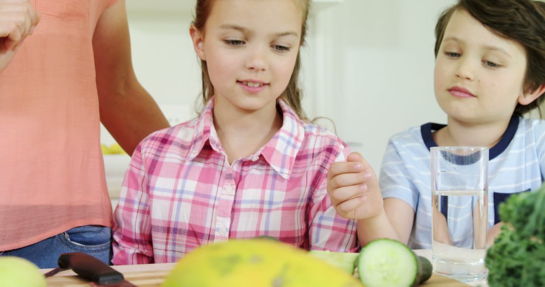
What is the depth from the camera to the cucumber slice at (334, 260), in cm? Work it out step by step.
Edges: (309, 252), (355, 263)
Real size across the view: about 5.0 cm
Size in pixels = sqrt((355 - 309)^2 + (263 - 252)^2) = 47 px
Focal length: about 560 px
Depth = focal length * real size / size in pixels = 560 * 5.0 / 47 = 59.6 cm
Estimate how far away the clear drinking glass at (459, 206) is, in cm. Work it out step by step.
Edges: (459, 147), (459, 280)
Real size across the view: about 16.2 cm
Size in pixels = 280 - 147 = 133 px
Depth = focal length * real size / size in pixels = 560 * 16.2 / 133 = 68.2 cm
